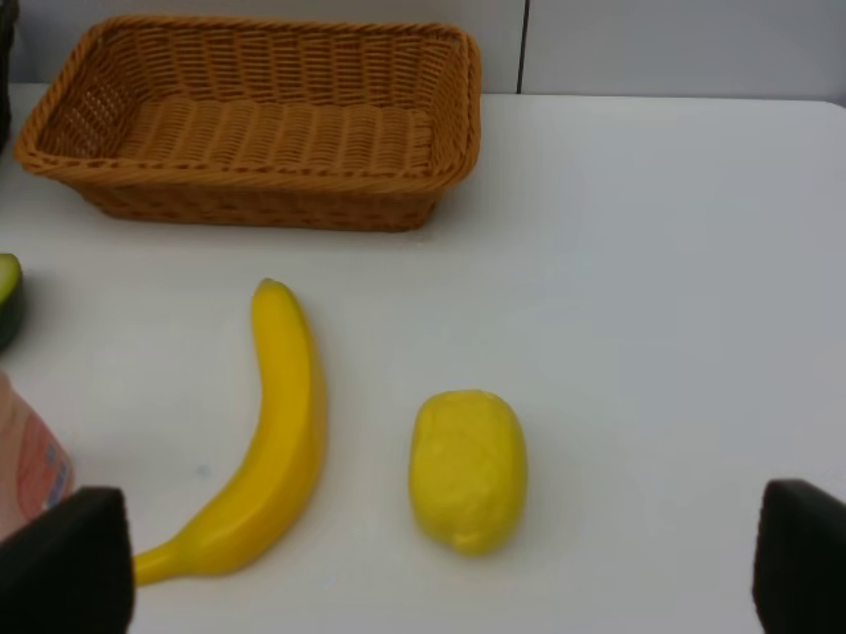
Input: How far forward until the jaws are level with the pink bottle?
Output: Roughly 234 millimetres ahead of the tips.
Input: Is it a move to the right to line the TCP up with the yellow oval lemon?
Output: yes
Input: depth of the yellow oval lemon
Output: 375 millimetres, roughly.
